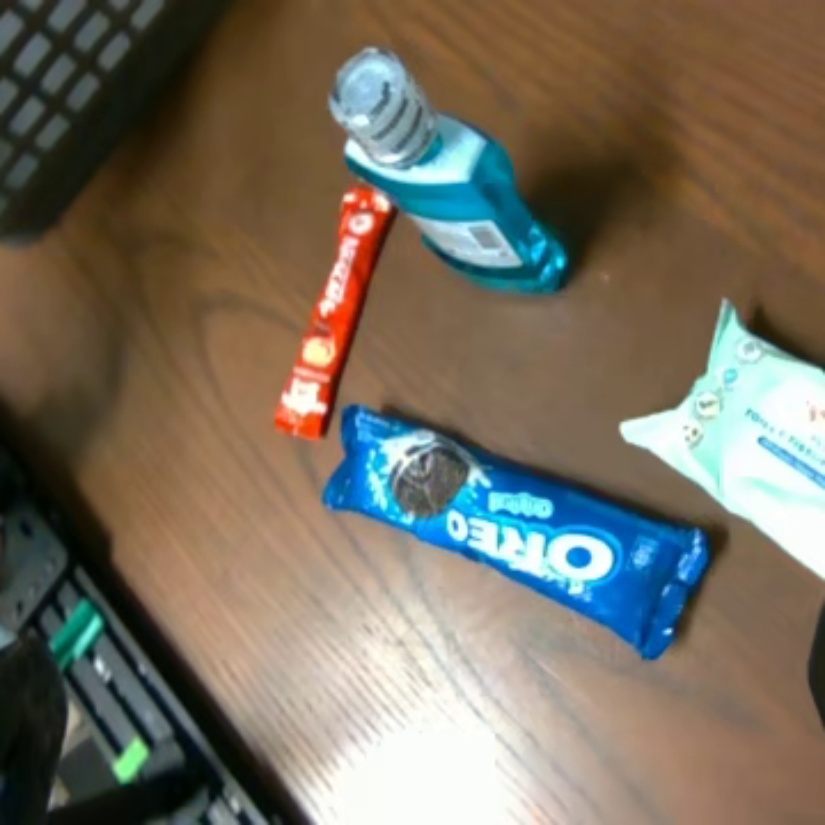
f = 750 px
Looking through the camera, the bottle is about 0.284 meters away.
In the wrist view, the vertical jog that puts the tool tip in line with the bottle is 0.043 meters up.
